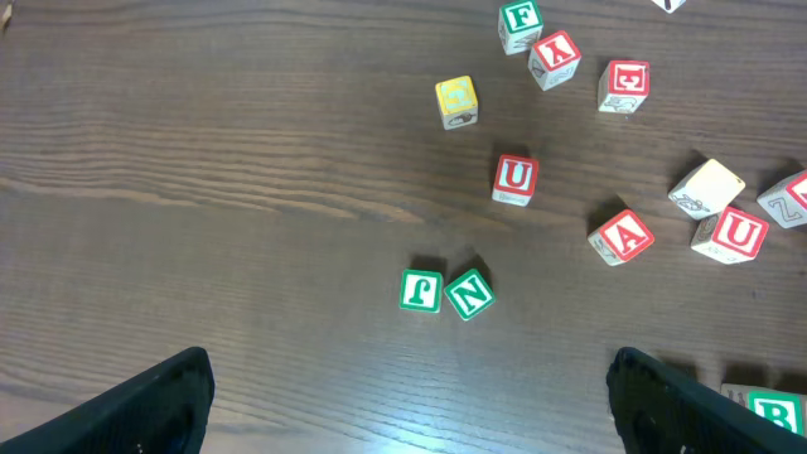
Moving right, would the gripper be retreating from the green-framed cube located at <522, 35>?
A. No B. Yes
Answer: A
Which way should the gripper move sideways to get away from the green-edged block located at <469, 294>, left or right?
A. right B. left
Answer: B
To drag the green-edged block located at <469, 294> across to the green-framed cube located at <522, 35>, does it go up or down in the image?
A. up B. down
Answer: A
